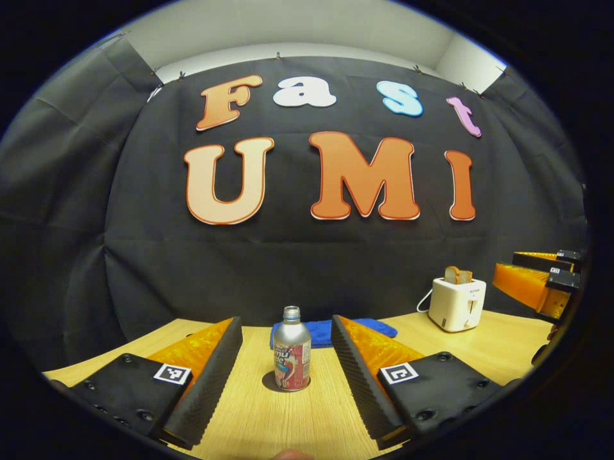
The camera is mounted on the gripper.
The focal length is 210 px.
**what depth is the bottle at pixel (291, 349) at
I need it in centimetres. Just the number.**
26.0

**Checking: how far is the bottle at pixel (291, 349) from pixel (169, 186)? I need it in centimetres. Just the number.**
66.0

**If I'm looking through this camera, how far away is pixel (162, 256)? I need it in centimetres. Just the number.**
54.8

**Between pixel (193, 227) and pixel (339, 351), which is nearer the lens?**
pixel (339, 351)

